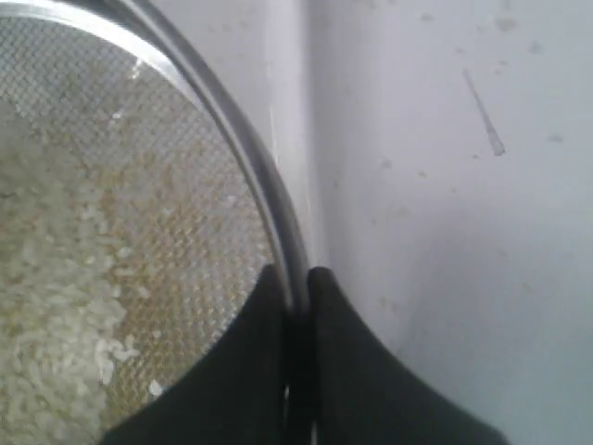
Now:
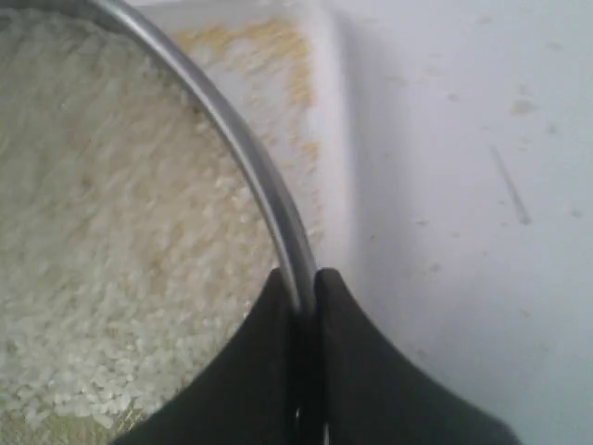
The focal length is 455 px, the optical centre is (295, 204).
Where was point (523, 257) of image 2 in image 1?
[502, 190]
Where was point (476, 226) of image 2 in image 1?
[447, 164]
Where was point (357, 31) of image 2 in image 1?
out of view
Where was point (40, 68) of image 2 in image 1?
out of view
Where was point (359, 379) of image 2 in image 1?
on the gripper
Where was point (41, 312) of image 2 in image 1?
out of view
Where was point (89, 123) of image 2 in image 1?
out of view
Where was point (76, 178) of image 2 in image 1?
out of view
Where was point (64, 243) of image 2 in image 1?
out of view
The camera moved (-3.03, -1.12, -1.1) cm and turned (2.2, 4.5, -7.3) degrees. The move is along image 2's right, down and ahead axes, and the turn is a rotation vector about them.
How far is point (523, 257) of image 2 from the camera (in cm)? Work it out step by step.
Same point in image 1: (502, 190)
Lens distortion: small
With the camera's turn undone = (502, 190) rotated by (-2.2, -4.5, 7.3) degrees = (459, 231)
Parallax in x = 459 - 523 = -64 px
Pixels from centre = 459 - 295 = 164 px
Depth = (focal length * move right - pixels from centre * move ahead) / parallax = (455 * (-3.03) - 164 * (-1.1)) / (-64) = (-1378.65 - (-180.4)) / (-64) = -1198.25 / (-64) = 18.7 cm
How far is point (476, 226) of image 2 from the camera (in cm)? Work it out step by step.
Same point in image 1: (447, 164)
Lens distortion: small
With the camera's turn undone = (447, 164) rotated by (-2.2, -4.5, 7.3) degrees = (411, 199)
Parallax in x = 411 - 476 = -65 px
Pixels from centre = 411 - 295 = 116 px
Depth = (focal length * move right - pixels from centre * move ahead) / parallax = (455 * (-3.03) - 116 * (-1.1)) / (-65) = (-1378.65 - (-127.6)) / (-65) = -1251.05 / (-65) = 19.2 cm
